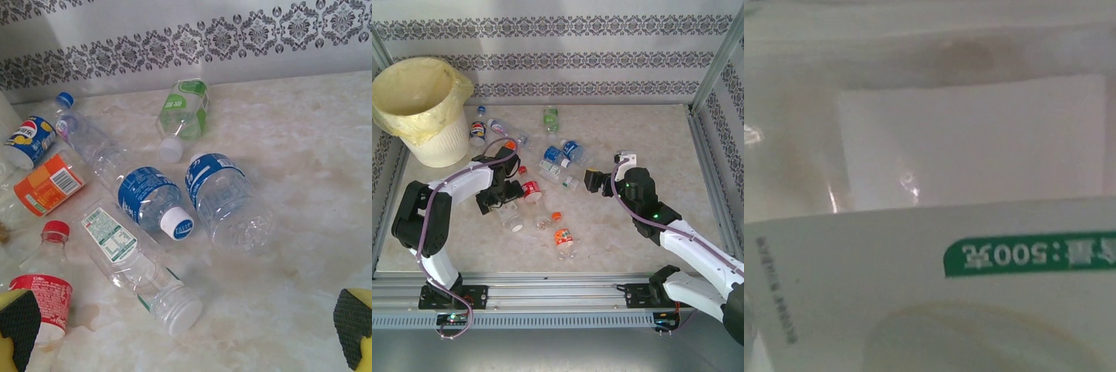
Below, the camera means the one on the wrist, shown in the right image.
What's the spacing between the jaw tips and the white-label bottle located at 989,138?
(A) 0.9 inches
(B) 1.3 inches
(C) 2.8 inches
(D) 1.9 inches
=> (B) 1.3 inches
